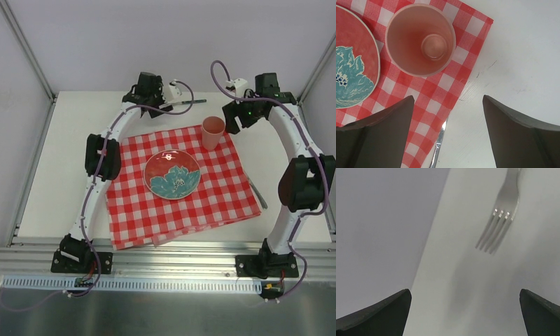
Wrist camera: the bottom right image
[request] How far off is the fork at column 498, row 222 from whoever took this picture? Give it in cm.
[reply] 19.6 cm
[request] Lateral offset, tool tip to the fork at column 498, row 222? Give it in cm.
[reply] 3.4 cm right
